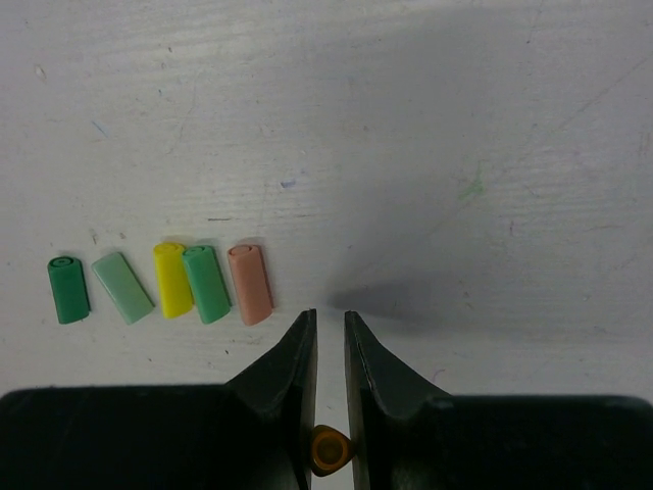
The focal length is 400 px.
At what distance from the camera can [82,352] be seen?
0.211 meters

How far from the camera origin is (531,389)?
0.157 metres

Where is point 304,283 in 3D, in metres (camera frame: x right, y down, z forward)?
(-0.012, 0.013, 0.159)

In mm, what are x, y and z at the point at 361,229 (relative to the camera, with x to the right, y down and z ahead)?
(10, -8, 143)

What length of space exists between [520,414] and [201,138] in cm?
13.6

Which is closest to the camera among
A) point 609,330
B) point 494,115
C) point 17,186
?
point 494,115

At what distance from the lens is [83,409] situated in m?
0.033

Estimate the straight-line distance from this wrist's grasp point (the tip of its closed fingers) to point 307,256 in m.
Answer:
0.019

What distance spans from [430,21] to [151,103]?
96mm

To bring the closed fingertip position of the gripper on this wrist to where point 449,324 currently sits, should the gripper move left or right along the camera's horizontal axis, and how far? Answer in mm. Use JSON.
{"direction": "right", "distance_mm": 45}

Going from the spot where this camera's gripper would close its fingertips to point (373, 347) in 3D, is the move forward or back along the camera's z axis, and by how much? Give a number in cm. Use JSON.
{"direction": "back", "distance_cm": 4.6}

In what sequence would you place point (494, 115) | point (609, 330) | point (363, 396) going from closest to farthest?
point (363, 396)
point (494, 115)
point (609, 330)

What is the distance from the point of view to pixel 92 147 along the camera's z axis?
153 millimetres

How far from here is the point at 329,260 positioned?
15.1cm

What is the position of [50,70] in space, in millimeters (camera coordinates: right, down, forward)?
(-103, -65, 143)

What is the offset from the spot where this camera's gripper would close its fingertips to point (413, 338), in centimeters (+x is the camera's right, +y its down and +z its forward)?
(3.3, 1.6, 0.9)

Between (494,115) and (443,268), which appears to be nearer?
(494,115)

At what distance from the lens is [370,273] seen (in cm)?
15.0

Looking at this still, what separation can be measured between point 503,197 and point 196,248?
0.375 ft

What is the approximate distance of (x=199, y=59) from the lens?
130 mm

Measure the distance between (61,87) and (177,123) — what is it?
0.047 m

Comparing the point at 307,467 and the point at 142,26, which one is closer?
the point at 307,467

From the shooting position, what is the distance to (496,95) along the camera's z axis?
11.5 centimetres

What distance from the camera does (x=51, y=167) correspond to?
162 mm

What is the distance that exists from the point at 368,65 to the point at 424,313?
0.089 m

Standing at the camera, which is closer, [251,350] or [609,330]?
[609,330]
